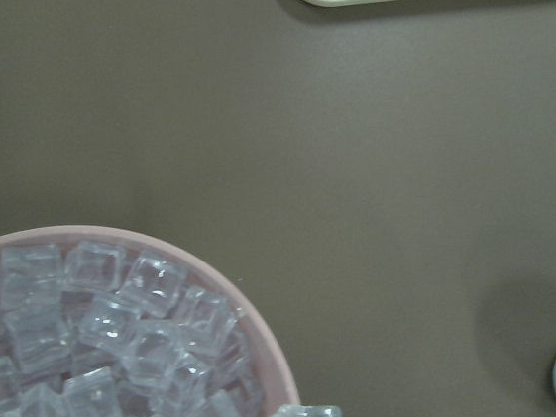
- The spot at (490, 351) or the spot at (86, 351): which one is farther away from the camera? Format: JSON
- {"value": "spot at (490, 351)"}
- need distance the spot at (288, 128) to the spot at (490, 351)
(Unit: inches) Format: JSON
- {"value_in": 7.7}
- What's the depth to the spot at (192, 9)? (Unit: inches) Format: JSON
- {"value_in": 12.8}
